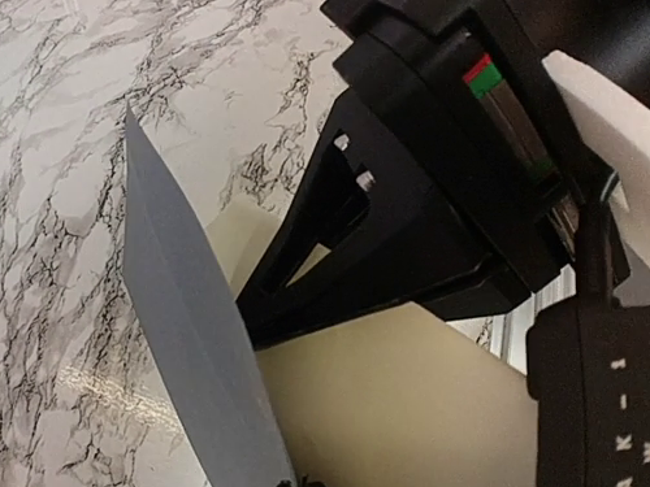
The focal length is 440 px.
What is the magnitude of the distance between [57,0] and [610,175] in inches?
24.36

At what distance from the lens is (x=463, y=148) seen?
0.07m

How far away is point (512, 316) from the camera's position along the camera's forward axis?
12.63 inches

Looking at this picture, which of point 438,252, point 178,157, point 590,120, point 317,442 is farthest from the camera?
point 178,157

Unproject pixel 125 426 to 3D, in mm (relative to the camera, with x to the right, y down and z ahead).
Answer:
(-123, 113, 236)

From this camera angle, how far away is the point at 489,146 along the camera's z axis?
7.2 centimetres

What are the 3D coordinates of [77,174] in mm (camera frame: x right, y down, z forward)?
(-200, -59, 316)

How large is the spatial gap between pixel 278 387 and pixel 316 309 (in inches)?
1.14

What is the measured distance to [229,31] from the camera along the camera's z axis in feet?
1.41

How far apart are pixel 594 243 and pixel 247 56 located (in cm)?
40.9

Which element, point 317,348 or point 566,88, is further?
point 317,348

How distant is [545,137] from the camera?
0.248 ft

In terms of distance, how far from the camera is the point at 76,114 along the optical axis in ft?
1.14

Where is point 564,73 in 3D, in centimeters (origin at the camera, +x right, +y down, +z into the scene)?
(4.5, -3.2, 7.0)

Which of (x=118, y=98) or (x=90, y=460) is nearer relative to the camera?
(x=90, y=460)

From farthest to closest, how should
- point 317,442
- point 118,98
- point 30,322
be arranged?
point 118,98
point 30,322
point 317,442

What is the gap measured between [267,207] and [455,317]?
0.771 ft

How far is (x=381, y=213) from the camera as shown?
0.291 feet

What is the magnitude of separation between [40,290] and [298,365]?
244 mm

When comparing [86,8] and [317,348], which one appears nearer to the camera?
[317,348]

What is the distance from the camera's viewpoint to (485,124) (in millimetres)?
70

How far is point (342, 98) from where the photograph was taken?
11.9 cm

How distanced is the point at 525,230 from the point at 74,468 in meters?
0.27
